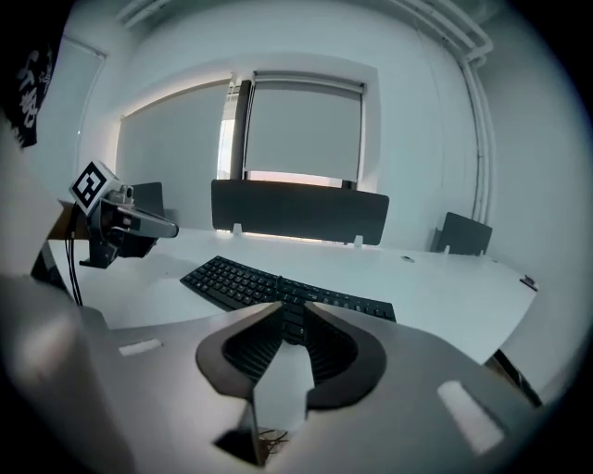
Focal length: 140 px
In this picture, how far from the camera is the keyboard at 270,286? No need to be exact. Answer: It's about 27 centimetres away.
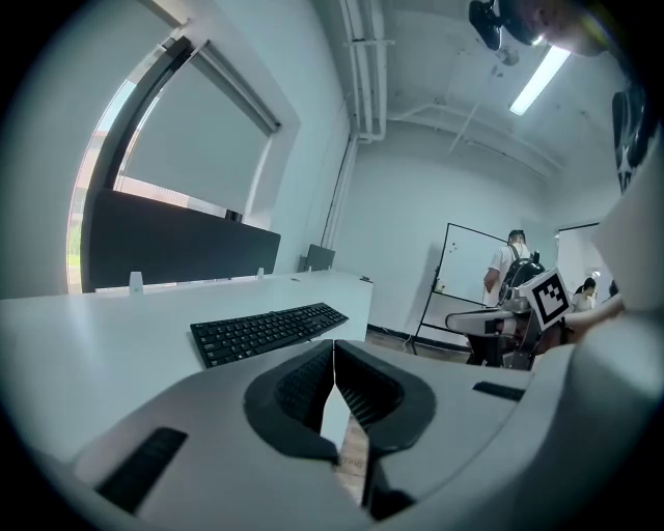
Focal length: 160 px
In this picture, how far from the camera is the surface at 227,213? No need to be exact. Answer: It's about 85 centimetres away.
